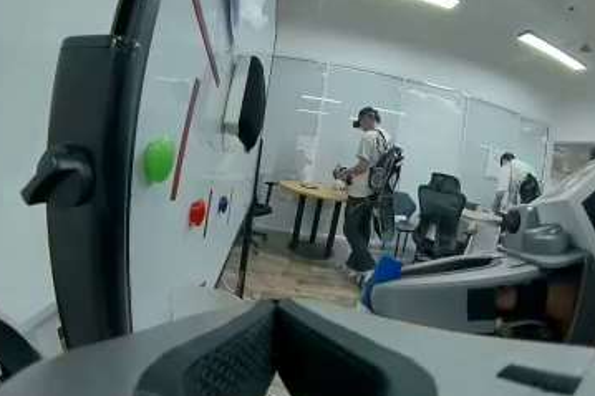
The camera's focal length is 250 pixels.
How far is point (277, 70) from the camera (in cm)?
323.1
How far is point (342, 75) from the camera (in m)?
3.186
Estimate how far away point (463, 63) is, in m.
3.024
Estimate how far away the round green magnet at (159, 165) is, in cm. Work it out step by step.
Real size ≈ 2.6 cm
Edge pixels: (159, 138), (159, 181)
Size in the image = 181 − 138 = 43 px
Depth = focal length × real size / size in the image = 250 × 2.6 / 43 = 15.1 cm
